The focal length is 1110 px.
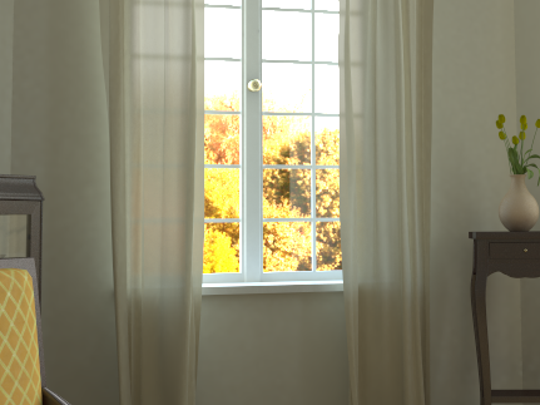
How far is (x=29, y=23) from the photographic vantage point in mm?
5476

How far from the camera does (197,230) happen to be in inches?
216

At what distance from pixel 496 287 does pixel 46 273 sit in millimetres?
2373

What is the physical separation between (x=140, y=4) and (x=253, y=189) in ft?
3.91

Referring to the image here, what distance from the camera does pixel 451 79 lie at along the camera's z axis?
19.7 feet

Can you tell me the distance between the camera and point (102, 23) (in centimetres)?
540

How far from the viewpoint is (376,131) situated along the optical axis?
5.70 meters

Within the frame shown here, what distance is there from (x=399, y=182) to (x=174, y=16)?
1.41 meters

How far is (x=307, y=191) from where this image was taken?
612 centimetres

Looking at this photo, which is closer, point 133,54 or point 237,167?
point 133,54

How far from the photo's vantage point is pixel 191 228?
17.6 ft

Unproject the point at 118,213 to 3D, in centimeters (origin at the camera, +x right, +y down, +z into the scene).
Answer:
(-71, 5, 534)

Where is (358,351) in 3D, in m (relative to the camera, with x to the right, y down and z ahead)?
(0.46, 0.76, 5.77)

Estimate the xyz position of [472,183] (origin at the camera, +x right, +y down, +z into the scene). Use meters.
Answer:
(1.11, -0.10, 6.01)

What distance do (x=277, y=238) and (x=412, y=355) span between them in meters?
0.98

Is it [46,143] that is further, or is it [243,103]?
[243,103]

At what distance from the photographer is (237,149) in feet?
19.8

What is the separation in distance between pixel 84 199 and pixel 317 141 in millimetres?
1359

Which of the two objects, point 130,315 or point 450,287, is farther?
point 450,287

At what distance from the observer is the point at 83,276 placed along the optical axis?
18.1ft

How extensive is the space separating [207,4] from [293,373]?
201cm
